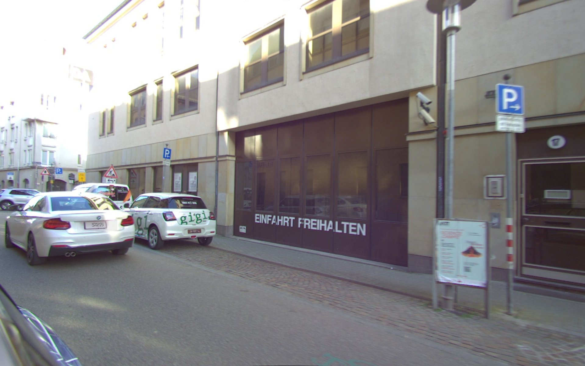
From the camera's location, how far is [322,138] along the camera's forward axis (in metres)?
9.22

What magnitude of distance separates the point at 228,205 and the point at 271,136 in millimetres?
3267

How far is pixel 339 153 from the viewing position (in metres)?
8.88

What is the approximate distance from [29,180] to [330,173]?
33210mm

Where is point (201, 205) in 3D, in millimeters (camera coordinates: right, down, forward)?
(-2468, 653, 8710)

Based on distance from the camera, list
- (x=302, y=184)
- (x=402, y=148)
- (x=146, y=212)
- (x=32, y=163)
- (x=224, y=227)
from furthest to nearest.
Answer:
1. (x=32, y=163)
2. (x=224, y=227)
3. (x=302, y=184)
4. (x=146, y=212)
5. (x=402, y=148)

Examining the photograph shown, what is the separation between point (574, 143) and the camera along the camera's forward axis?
5158mm

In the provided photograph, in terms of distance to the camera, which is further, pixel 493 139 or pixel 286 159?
pixel 286 159

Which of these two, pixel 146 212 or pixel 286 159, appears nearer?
pixel 146 212

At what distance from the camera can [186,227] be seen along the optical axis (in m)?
8.01

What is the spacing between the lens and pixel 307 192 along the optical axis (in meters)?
9.65

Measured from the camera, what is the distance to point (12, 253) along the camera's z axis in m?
6.90

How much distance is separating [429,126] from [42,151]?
3513 centimetres

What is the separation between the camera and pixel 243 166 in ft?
40.3

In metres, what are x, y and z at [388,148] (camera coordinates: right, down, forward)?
(2.63, -0.83, 7.91)

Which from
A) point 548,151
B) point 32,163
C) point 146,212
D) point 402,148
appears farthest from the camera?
point 32,163

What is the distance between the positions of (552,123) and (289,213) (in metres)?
7.00

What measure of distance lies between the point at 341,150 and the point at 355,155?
0.48 meters

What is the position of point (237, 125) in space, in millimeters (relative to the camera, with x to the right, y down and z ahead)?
(-1881, -2029, 11329)

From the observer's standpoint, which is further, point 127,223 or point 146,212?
point 146,212

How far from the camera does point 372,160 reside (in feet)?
26.7

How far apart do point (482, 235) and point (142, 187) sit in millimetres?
16553

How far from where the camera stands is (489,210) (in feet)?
19.2
